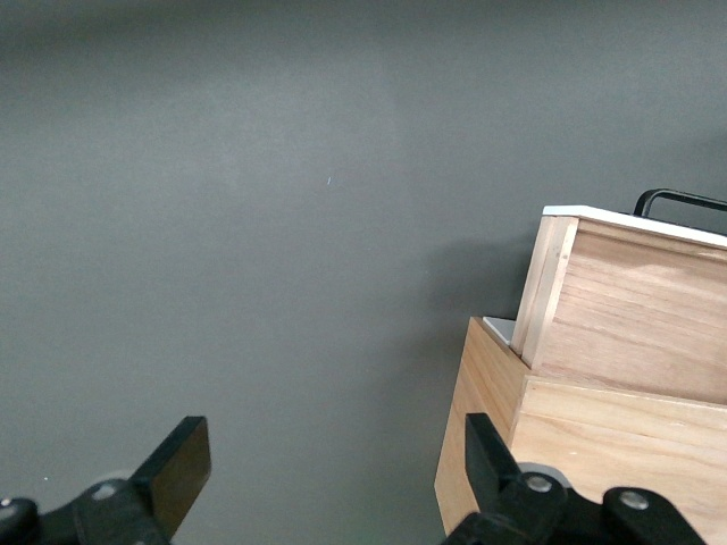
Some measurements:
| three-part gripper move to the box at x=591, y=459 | Right: 8.3 inches, down: 4.7 inches and forward: 8.5 inches |
